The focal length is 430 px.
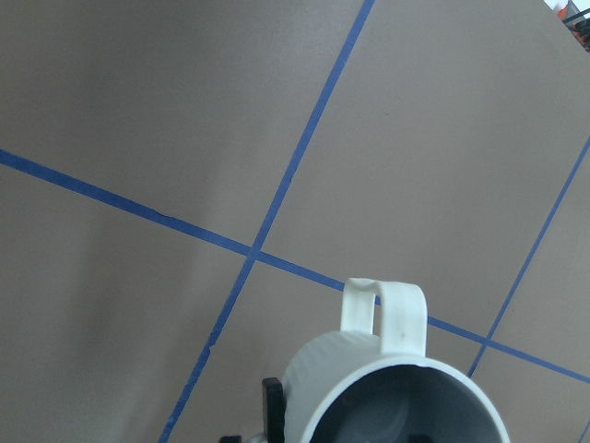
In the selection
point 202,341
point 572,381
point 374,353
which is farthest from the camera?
point 572,381

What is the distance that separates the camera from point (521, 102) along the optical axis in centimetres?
52.4

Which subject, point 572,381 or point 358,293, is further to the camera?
point 572,381

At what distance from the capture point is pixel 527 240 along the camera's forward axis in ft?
1.948

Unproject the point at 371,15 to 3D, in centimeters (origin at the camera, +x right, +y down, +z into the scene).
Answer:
(7.2, -20.0, 41.0)

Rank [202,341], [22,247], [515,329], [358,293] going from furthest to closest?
[515,329] > [202,341] > [22,247] > [358,293]

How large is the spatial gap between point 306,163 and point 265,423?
27.5 cm

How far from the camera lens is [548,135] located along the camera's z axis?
0.560 m

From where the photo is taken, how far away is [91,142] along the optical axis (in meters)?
0.336

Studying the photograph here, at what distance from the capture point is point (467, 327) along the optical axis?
22.98 inches

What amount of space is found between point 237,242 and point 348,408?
0.223 metres

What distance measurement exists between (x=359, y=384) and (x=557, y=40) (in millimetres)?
521

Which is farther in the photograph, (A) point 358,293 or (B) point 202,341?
(B) point 202,341

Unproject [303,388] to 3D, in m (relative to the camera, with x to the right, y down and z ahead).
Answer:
(0.004, 0.072, 0.188)

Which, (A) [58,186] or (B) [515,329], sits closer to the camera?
(A) [58,186]

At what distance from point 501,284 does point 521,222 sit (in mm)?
89

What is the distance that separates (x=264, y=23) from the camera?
370 mm

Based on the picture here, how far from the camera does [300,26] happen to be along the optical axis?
38.4 cm

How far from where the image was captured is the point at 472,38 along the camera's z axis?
469mm

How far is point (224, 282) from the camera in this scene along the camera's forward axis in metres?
0.413

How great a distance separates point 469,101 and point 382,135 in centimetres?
12.4

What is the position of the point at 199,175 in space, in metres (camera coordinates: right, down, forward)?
(-0.085, -0.043, 0.378)

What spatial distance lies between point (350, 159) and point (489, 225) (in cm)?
23.5
